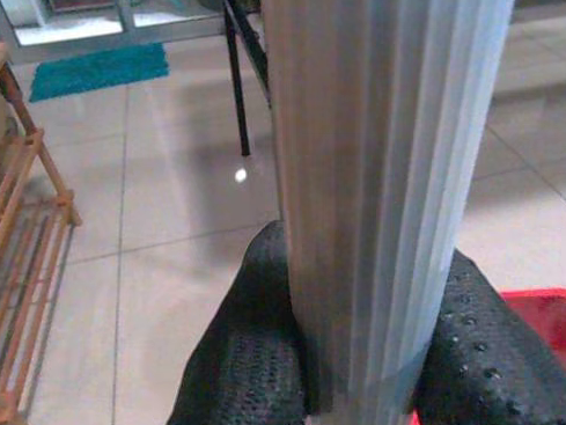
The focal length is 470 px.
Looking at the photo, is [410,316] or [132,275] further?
[132,275]

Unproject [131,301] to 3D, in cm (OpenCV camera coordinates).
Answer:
(-30.8, 18.1, 97.9)

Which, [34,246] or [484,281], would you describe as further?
[34,246]

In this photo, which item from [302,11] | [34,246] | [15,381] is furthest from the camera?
[34,246]

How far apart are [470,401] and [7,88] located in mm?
1072

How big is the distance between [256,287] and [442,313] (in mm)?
27

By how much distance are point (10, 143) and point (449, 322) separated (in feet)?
3.71

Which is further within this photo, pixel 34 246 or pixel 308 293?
pixel 34 246

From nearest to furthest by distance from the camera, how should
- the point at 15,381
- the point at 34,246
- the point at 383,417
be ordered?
1. the point at 383,417
2. the point at 15,381
3. the point at 34,246

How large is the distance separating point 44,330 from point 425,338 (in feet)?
3.37

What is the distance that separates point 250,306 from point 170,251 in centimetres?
103.5

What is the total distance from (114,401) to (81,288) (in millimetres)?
278

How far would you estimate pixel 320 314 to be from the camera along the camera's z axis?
0.06 m

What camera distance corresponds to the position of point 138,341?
2.998ft

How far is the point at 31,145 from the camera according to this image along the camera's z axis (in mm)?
988

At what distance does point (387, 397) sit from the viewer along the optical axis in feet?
0.23

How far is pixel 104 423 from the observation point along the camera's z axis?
2.651 ft

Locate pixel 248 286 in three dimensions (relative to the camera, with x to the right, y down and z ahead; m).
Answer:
(-0.005, 0.011, 0.071)

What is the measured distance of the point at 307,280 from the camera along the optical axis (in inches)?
2.36

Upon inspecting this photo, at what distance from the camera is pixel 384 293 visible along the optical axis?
5.6cm

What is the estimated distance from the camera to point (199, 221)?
3.725ft

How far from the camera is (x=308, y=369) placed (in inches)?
2.77

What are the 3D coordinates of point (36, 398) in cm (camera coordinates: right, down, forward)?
(-43.0, 32.6, 84.6)
